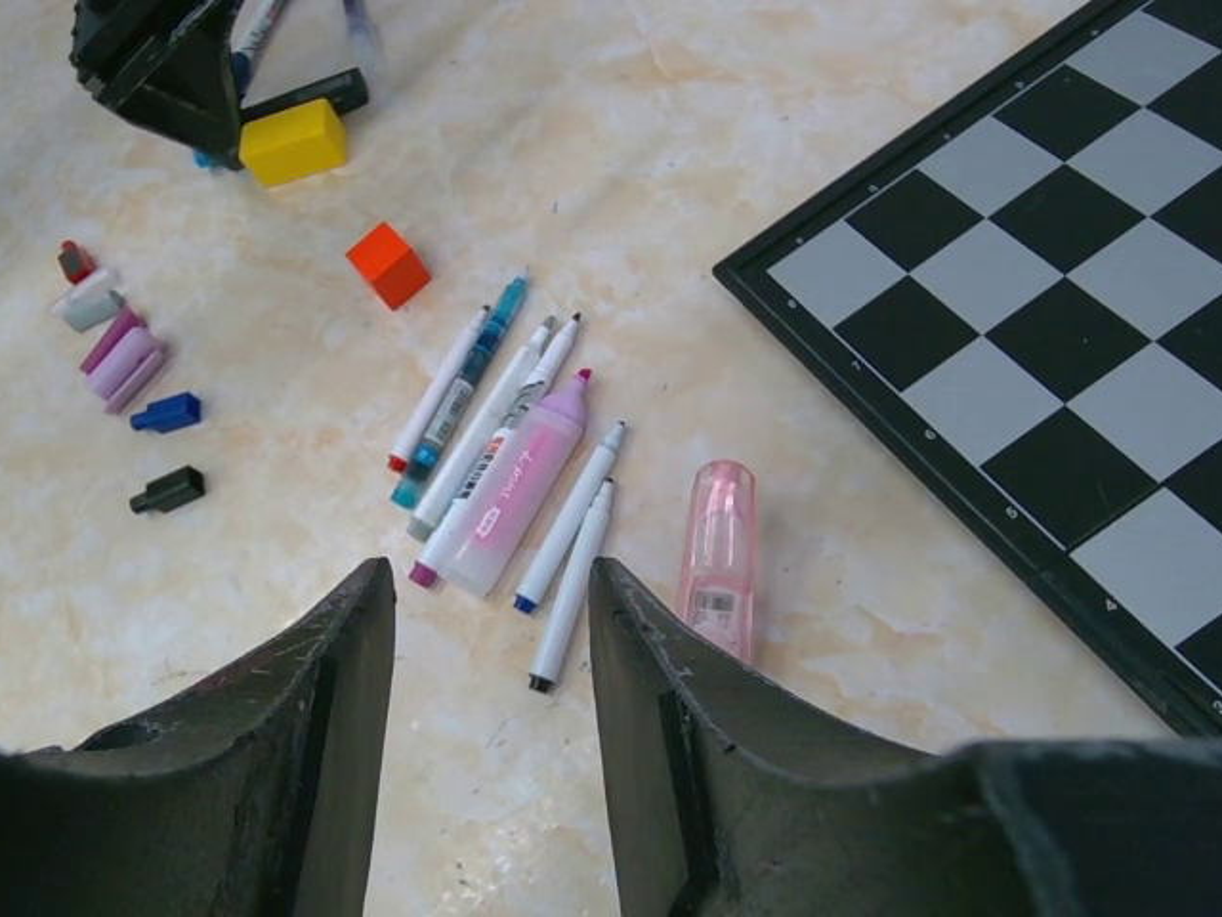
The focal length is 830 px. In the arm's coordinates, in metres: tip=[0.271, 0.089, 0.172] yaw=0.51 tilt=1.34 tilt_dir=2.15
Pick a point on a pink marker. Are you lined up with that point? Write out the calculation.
Pink marker: at (505, 501)
Spot straight below the gripper: (623, 721)
Error right in the image ≈ -0.040 m
Error up in the image ≈ 0.083 m
Image right, in the arm's axes = (cos(yaw), sin(yaw)) = (cos(0.51), sin(0.51)) = (0.873, 0.488)
Image up, in the arm's axes = (-sin(yaw), cos(yaw)) = (-0.488, 0.873)
Move = error right × image right + error up × image up = -0.040 × (0.873, 0.488) + 0.083 × (-0.488, 0.873) = (-0.075, 0.053) m
New position = tip + move = (0.271, 0.089) + (-0.075, 0.053) = (0.196, 0.142) m
Length of the move = √((-0.075)² + 0.053²) = 0.092 m
Lined up (within 0.02 m)? 0.092 ≥ 0.02, so no
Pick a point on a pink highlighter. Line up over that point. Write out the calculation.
Pink highlighter: at (718, 553)
Spot straight below the gripper: (623, 721)
Error right in the image ≈ 0.039 m
Error up in the image ≈ 0.049 m
Image right, in the arm's axes = (cos(yaw), sin(yaw)) = (cos(0.51), sin(0.51)) = (0.873, 0.488)
Image up, in the arm's axes = (-sin(yaw), cos(yaw)) = (-0.488, 0.873)
Move = error right × image right + error up × image up = 0.039 × (0.873, 0.488) + 0.049 × (-0.488, 0.873) = (0.010, 0.062) m
New position = tip + move = (0.271, 0.089) + (0.010, 0.062) = (0.281, 0.151) m
Length of the move = √(0.010² + 0.062²) = 0.063 m
Lined up before the move (within 0.02 m)? 0.063 ≥ 0.02, so no
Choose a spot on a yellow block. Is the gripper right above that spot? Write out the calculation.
Yellow block: at (291, 148)
Spot straight below the gripper: (623, 721)
Error right in the image ≈ -0.154 m
Error up in the image ≈ 0.294 m
Image right, in the arm's axes = (cos(yaw), sin(yaw)) = (cos(0.51), sin(0.51)) = (0.873, 0.488)
Image up, in the arm's axes = (-sin(yaw), cos(yaw)) = (-0.488, 0.873)
Move = error right × image right + error up × image up = -0.154 × (0.873, 0.488) + 0.294 × (-0.488, 0.873) = (-0.278, 0.182) m
New position = tip + move = (0.271, 0.089) + (-0.278, 0.182) = (-0.007, 0.271) m
Length of the move = √((-0.278)² + 0.182²) = 0.332 m
Lined up (within 0.02 m)? 0.332 ≥ 0.02, so no
